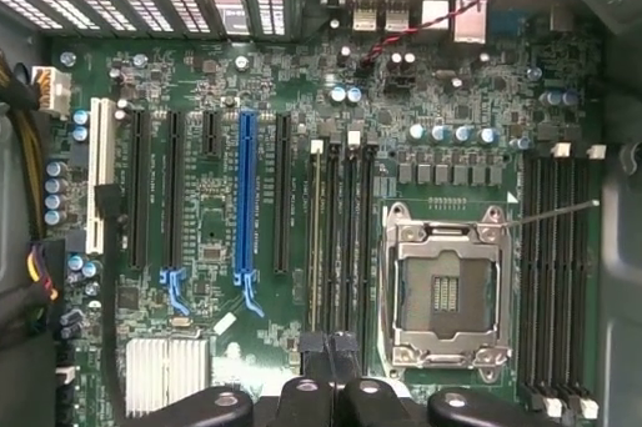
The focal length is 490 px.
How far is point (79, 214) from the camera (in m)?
0.281
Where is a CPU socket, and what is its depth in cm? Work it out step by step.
Location: (445, 286)
Edge pixels: (442, 367), (448, 221)
Size in the image = √((448 - 442)² + (367 - 221)²) = 146 px
True size ≈ 8.3 cm
Depth = focal length · true size / size in the image = 490 · 8.3 / 146 = 27.9 cm
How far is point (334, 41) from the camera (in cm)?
28.3
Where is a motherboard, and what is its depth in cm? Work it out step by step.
Location: (309, 186)
Edge pixels: (52, 235), (597, 216)
Size in the image = √((597 - 52)² + (235 - 216)²) = 545 px
True size ≈ 31.5 cm
Depth = focal length · true size / size in the image = 490 · 31.5 / 545 = 28.3 cm
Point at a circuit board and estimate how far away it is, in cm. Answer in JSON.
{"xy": [306, 99], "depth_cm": 28.3}
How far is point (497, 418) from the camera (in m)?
0.094
